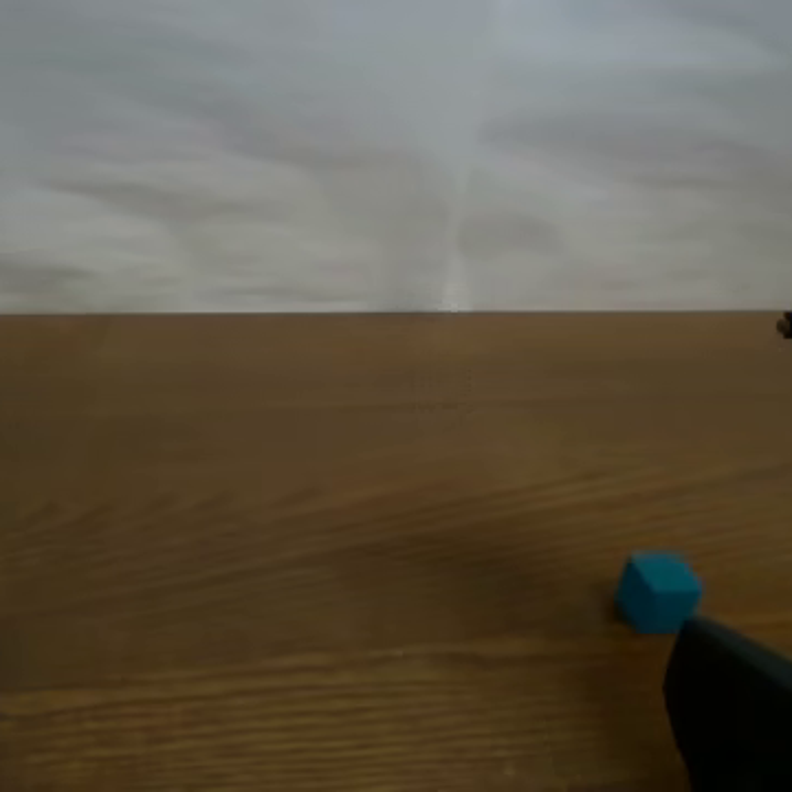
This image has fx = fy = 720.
Query: Would the gripper have to move left or right to meet the blue cube?
Result: right
Query: What's the distance from my viewpoint to the blue cube (millimeters)? Digits only.
Result: 330
